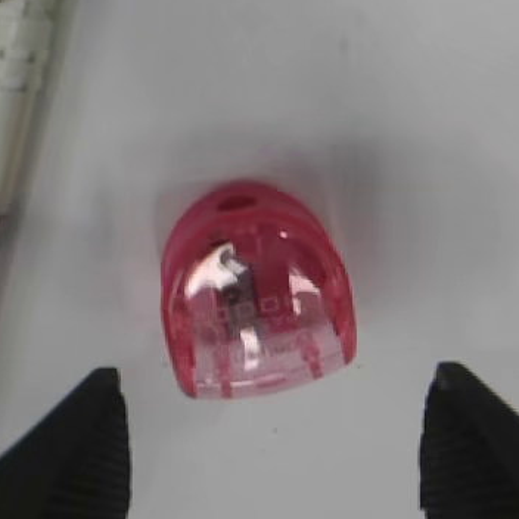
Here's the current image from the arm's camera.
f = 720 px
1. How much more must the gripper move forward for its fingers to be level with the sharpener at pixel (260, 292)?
1.8 cm
